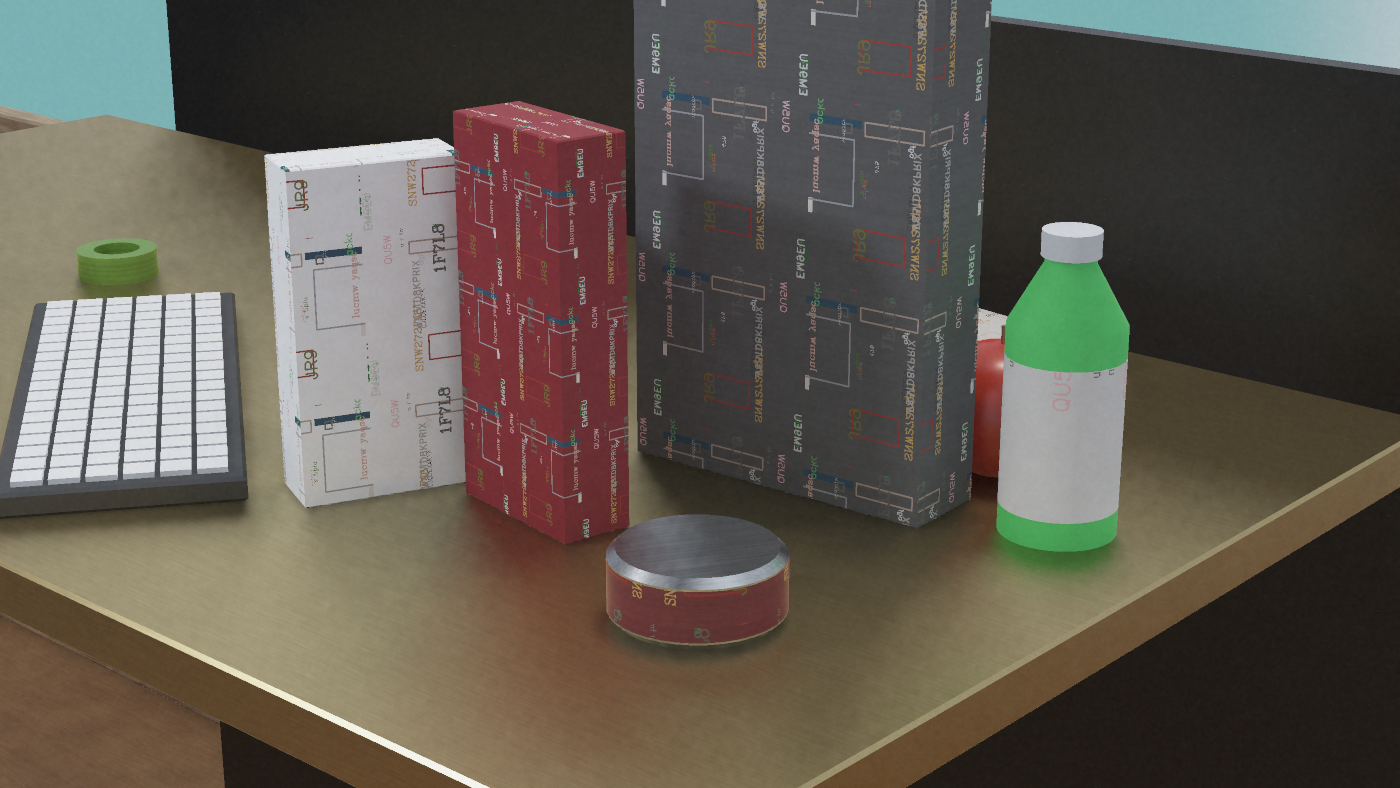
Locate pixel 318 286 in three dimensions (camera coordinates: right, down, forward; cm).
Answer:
(-19.4, -5.5, 115.1)

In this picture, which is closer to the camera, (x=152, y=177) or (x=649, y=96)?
(x=649, y=96)

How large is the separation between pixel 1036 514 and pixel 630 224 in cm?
76.5

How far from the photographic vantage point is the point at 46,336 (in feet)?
4.638

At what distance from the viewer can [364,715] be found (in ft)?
3.148

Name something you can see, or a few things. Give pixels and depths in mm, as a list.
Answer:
- box [544, 316]: 1110 mm
- bottle [1063, 400]: 1105 mm

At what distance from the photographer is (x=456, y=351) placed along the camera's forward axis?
1195mm

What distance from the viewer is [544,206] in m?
1.090

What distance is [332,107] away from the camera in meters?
2.048

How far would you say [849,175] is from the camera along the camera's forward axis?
112.8cm

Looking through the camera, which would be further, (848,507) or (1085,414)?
(848,507)

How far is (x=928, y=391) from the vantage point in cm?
113.9

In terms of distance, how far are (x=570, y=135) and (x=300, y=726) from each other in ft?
1.011

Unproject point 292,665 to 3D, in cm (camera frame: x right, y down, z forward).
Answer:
(-18.1, 12.1, 100.6)

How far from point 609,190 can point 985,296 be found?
22.53 inches

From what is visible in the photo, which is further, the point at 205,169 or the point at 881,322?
the point at 205,169

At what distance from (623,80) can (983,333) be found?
483 mm

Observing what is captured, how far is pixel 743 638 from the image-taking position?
1021mm
